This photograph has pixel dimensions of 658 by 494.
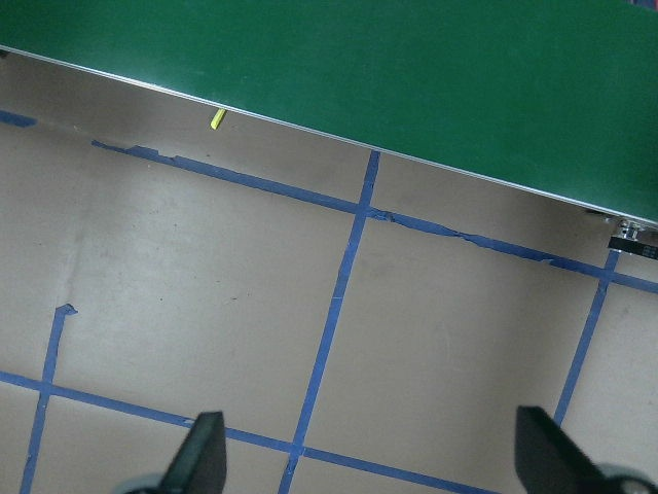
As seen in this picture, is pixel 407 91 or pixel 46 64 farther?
pixel 46 64

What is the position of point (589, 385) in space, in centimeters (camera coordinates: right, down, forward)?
(25.0, 13.6, 46.3)

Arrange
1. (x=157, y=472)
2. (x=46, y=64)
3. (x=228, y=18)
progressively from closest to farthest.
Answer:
(x=228, y=18) → (x=46, y=64) → (x=157, y=472)

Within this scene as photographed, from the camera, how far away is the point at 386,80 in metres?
0.358

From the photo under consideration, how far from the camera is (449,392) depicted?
463 mm

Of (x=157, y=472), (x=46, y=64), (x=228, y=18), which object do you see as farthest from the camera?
(x=157, y=472)

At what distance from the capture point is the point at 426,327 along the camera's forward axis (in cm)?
45.5

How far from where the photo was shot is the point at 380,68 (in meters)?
0.357

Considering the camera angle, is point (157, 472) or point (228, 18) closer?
point (228, 18)

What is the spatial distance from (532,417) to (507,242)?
1.090 feet

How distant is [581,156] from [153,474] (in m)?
0.484

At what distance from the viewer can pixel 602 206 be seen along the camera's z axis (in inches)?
14.45

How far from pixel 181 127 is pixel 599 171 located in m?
0.352

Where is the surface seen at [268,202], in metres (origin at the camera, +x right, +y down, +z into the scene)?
(-0.059, -0.041, 0.439)

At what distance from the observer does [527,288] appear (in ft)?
1.480

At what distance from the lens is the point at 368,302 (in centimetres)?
45.1

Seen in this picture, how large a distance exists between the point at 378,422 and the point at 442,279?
154 mm

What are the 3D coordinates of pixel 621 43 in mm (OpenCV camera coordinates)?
(217, -153, 356)

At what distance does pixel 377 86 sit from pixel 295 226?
149 mm

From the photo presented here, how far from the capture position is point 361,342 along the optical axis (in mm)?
456

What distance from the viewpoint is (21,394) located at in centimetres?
45.9

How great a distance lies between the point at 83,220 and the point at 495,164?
0.365 metres

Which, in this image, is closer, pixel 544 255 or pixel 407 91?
pixel 407 91
